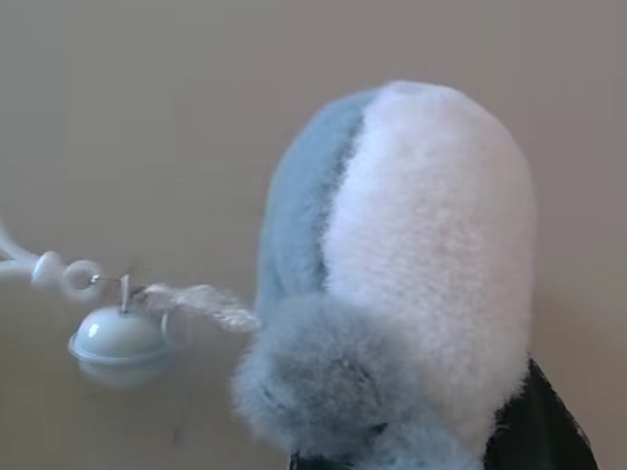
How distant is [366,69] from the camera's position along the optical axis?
19.1 centimetres

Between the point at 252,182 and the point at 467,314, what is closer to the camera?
the point at 467,314

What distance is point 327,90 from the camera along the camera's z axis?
0.187 metres

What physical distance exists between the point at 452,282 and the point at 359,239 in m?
0.013

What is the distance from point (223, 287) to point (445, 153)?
0.084 meters

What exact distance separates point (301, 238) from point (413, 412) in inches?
1.12

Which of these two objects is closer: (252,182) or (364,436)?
(364,436)

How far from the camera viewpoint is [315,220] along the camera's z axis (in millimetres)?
88

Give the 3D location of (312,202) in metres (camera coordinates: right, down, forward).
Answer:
(0.000, -0.004, 0.090)

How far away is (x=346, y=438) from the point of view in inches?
2.92

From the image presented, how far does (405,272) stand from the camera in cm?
8.0

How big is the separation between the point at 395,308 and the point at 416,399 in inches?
0.45

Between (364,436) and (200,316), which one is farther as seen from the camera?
(200,316)

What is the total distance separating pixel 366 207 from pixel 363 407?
0.026 meters

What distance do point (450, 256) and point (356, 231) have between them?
0.042 ft

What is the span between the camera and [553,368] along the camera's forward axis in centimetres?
16.4

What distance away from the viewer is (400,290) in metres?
0.079

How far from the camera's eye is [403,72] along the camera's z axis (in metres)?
0.193

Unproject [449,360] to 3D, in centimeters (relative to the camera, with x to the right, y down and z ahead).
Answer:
(1.7, 1.6, 7.7)

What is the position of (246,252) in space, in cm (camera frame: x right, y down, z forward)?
(-1.7, 0.5, 16.2)

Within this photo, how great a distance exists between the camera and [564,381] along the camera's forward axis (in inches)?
6.44
